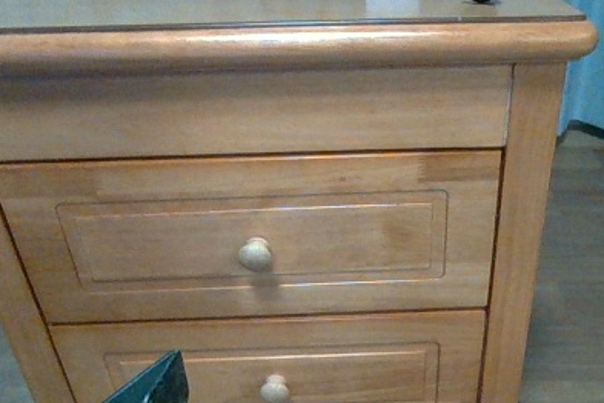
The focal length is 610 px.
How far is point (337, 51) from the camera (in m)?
0.389
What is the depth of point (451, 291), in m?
0.526
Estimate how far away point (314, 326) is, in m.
0.539
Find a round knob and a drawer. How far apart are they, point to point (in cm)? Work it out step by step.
Round knob: pixel (252, 254), depth ≈ 47.5 cm
Drawer: pixel (160, 239), depth ≈ 48.5 cm
Gap across the image ≈ 7.6 cm
Depth gap = 48.5 − 47.5 = 1.0 cm
Total distance = √(gap across the image² + depth gap²) = √(7.6² + 1.0²) = 7.7 cm
